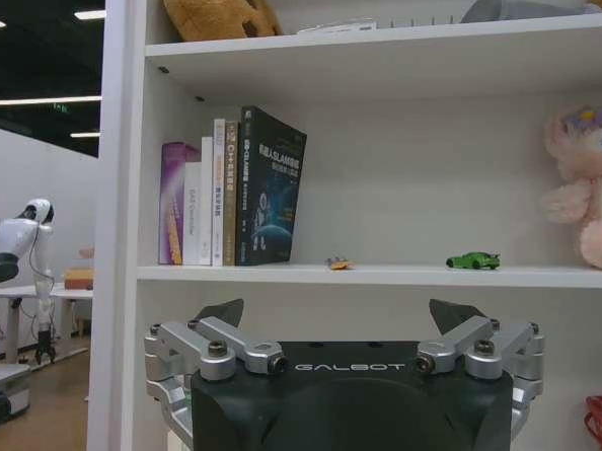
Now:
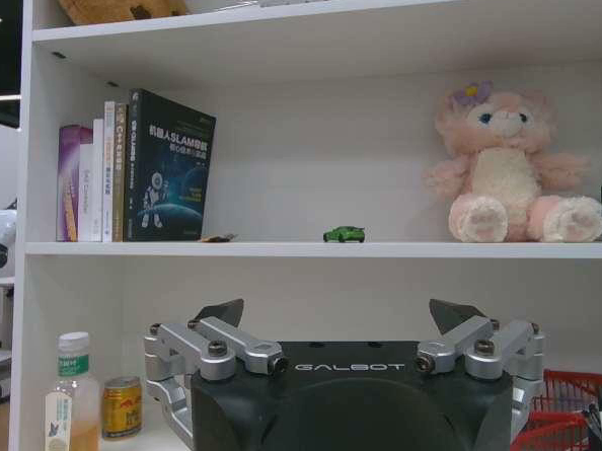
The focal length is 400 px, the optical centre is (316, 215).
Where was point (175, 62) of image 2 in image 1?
[281, 79]
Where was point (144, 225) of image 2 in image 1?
[254, 248]
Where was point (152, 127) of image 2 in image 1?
[261, 145]
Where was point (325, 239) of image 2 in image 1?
[450, 265]
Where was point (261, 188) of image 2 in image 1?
[355, 207]
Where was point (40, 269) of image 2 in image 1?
[146, 294]
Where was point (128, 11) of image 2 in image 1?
[241, 27]
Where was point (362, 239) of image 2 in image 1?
[495, 266]
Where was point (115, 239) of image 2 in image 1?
[226, 263]
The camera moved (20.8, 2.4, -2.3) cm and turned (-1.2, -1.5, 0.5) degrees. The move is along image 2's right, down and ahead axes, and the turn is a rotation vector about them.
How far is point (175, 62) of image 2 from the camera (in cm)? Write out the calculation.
Match in image 1: (281, 79)
Lens distortion: small
Without the rotation = (281, 79) rotated by (1.2, 1.5, -0.5) degrees = (290, 70)
Parallax in x = 290 - 175 = 115 px
Pixels from centre = 290 - 316 = -26 px
Depth = (focal length * move right - pixels from centre * move ahead) / parallax = (400 * 20.8 - (-26) * (-2.3)) / 115 = (8320 - 59.8) / 115 = 8260.2 / 115 = 71.8 cm
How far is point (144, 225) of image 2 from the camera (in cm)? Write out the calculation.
Match in image 1: (254, 248)
Lens distortion: small
Without the rotation = (254, 248) rotated by (1.2, 1.5, -0.5) degrees = (265, 240)
Parallax in x = 265 - 144 = 121 px
Pixels from centre = 265 - 316 = -51 px
Depth = (focal length * move right - pixels from centre * move ahead) / parallax = (400 * 20.8 - (-51) * (-2.3)) / 121 = (8320 - 117.3) / 121 = 8202.7 / 121 = 67.8 cm
